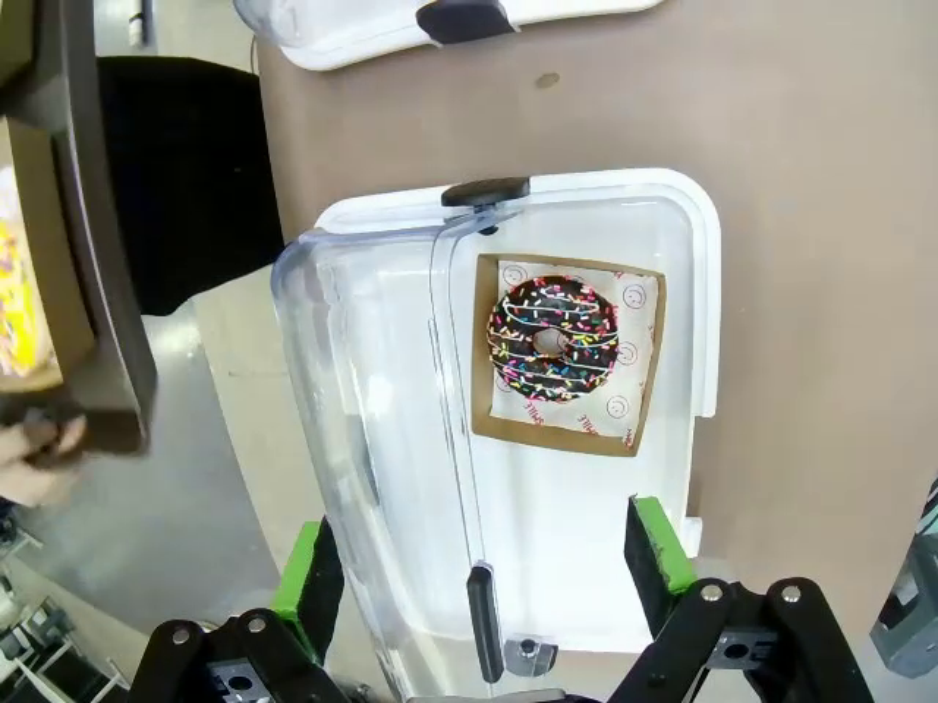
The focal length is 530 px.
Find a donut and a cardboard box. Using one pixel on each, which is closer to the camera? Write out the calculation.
Donut: pixel (562, 303), depth: about 35.0 cm
Cardboard box: pixel (538, 435), depth: about 40.7 cm
Comparison: 35.0 < 40.7
Closer: donut
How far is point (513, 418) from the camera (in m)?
0.420
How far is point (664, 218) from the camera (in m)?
0.335
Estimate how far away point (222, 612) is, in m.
2.375
